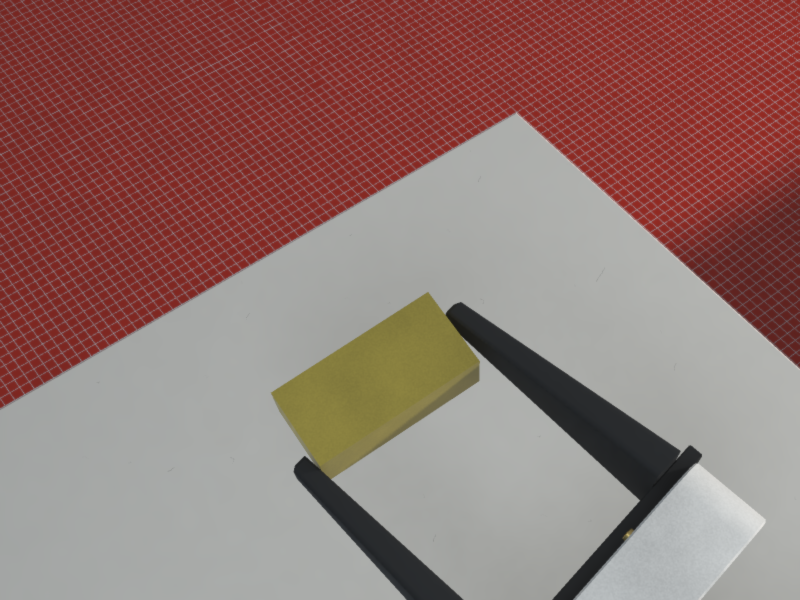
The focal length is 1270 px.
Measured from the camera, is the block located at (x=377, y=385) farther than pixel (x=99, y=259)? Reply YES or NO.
NO
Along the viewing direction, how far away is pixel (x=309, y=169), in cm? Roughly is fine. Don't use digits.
One hundred eighty-eight centimetres
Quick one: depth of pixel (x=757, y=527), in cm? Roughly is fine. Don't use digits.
Forty-three centimetres
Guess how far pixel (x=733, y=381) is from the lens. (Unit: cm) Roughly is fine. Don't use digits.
Sixty-five centimetres
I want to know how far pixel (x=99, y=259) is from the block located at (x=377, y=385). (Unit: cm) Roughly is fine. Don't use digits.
One hundred thirty-seven centimetres
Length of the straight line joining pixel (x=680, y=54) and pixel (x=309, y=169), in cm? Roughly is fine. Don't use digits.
Sixty-three centimetres
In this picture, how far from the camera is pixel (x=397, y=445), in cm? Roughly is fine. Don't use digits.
Sixty-three centimetres
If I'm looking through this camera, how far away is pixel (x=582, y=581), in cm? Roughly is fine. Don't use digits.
Forty-four centimetres
